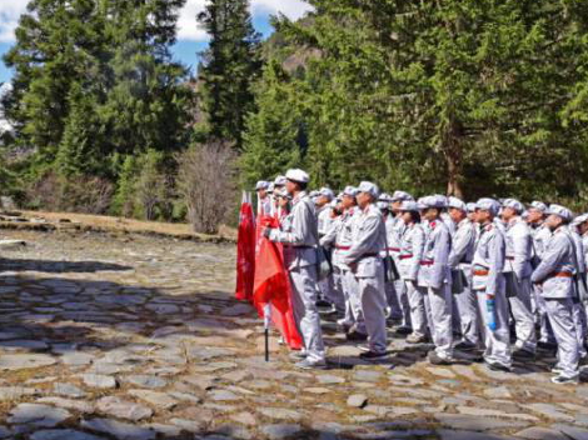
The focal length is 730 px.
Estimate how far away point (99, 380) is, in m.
5.791
